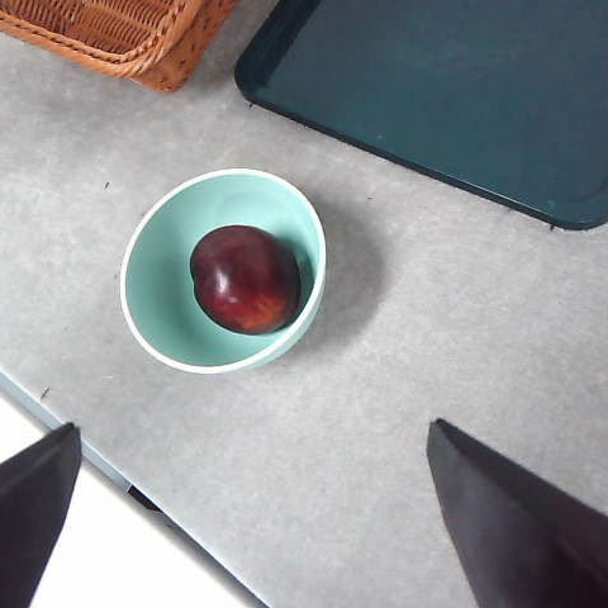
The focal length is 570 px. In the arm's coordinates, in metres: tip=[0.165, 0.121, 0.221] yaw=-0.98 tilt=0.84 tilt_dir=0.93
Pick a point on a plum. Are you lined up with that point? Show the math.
Plum: pixel (245, 280)
Spot straight below the gripper: (390, 504)
Error right in the picture: about -0.057 m
Error up in the picture: about 0.109 m
Picture right, in the arm's axes = (cos(yaw), sin(yaw)) = (cos(-0.98), sin(-0.98)) = (0.557, -0.830)
Picture up, in the arm's axes = (-sin(yaw), cos(yaw)) = (0.830, 0.557)
Move = error right * picture right + error up * picture up = -0.057 * (0.557, -0.830) + 0.109 * (0.830, 0.557) = (0.059, 0.108) m
Target = tip + move = (0.165, 0.121) + (0.059, 0.108) = (0.224, 0.229) m
Distance to move = sqrt(0.059^2 + 0.108^2) = 0.123 m
Lined up (within 0.02 m)? 0.123 >= 0.02, so no
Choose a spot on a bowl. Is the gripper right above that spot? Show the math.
Bowl: pixel (156, 266)
Spot straight below the gripper: (390, 504)
Error right in the picture: about -0.121 m
Error up in the picture: about 0.135 m
Picture right, in the arm's axes = (cos(yaw), sin(yaw)) = (cos(-0.98), sin(-0.98)) = (0.557, -0.830)
Picture up, in the arm's axes = (-sin(yaw), cos(yaw)) = (0.830, 0.557)
Move = error right * picture right + error up * picture up = -0.121 * (0.557, -0.830) + 0.135 * (0.830, 0.557) = (0.045, 0.176) m
Target = tip + move = (0.165, 0.121) + (0.045, 0.176) = (0.210, 0.297) m
Distance to move = sqrt(0.045^2 + 0.176^2) = 0.182 m
Lined up (within 0.02 m)? 0.182 >= 0.02, so no
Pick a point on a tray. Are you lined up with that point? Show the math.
Tray: pixel (473, 89)
Spot straight below the gripper: (390, 504)
Error right in the picture: about 0.073 m
Error up in the picture: about 0.240 m
Picture right, in the arm's axes = (cos(yaw), sin(yaw)) = (cos(-0.98), sin(-0.98)) = (0.557, -0.830)
Picture up, in the arm's axes = (-sin(yaw), cos(yaw)) = (0.830, 0.557)
Move = error right * picture right + error up * picture up = 0.073 * (0.557, -0.830) + 0.240 * (0.830, 0.557) = (0.240, 0.073) m
Target = tip + move = (0.165, 0.121) + (0.240, 0.073) = (0.405, 0.194) m
Distance to move = sqrt(0.240^2 + 0.073^2) = 0.251 m
Lined up (within 0.02 m)? 0.251 >= 0.02, so no
